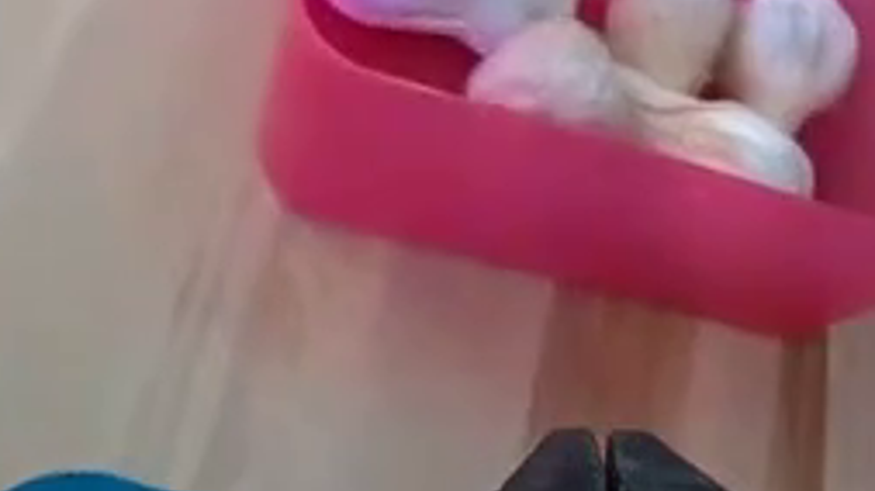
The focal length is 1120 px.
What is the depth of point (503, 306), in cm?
28.7
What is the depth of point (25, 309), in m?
0.237
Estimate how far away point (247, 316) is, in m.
0.257
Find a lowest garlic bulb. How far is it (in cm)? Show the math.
Position in the image: (790, 46)
Opposite edges: (735, 26), (846, 81)
Apparent size = √((846 − 735)² + (81 − 26)²) = 124 px
Physical size ≈ 3.7 cm
Depth = focal length × physical size ÷ apparent size = 1120 × 3.7 ÷ 124 = 33.4 cm
